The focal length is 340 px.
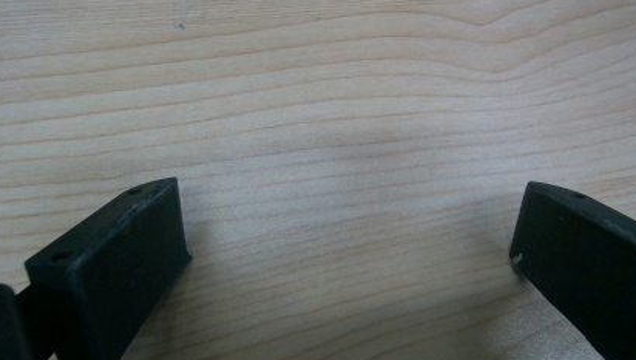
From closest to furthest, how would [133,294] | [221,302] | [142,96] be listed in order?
[133,294], [221,302], [142,96]

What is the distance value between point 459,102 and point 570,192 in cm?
5.3

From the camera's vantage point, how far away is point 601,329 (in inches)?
2.51

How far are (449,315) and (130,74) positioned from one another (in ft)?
0.433

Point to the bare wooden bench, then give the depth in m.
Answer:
[337,112], 0.115 m

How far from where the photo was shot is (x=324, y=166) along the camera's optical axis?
0.350 feet

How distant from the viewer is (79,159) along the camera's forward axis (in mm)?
107

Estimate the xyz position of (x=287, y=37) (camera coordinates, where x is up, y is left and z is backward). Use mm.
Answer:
(55, 12, -130)

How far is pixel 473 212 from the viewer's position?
10.1cm

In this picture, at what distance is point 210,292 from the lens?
9.1cm

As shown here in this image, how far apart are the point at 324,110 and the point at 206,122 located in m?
0.041

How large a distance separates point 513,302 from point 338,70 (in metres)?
0.092

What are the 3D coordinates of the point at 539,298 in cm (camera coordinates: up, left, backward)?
(-3.2, -6.0, -9.1)

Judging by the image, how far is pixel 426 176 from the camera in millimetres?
105

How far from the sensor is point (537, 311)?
3.53 inches

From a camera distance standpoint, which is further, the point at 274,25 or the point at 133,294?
the point at 274,25

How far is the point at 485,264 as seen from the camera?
9.4cm

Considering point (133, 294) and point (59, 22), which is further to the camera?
point (59, 22)
